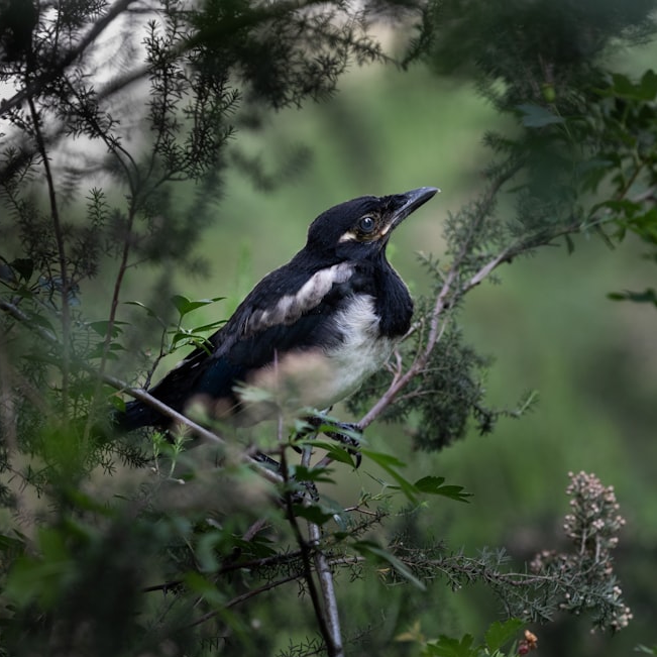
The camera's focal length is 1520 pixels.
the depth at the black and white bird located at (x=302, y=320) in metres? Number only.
0.872
